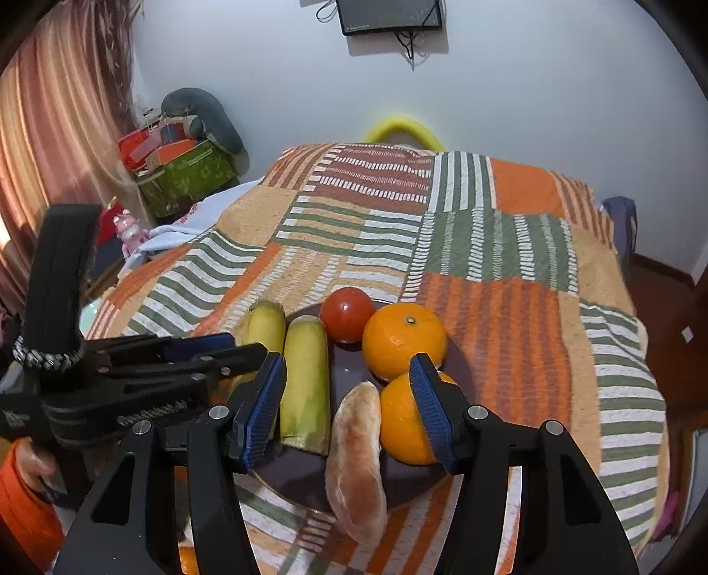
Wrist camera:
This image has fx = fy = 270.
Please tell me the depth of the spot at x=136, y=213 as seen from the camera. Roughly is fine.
49 inches
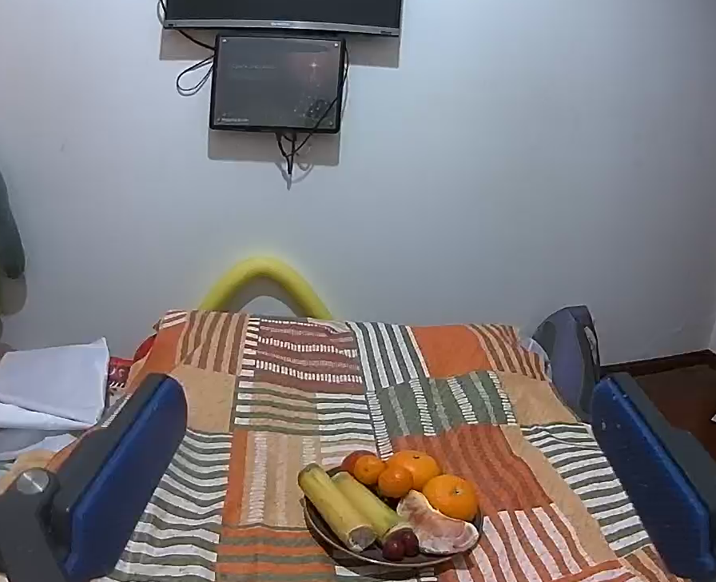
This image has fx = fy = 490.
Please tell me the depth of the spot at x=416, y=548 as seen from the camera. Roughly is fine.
17 inches
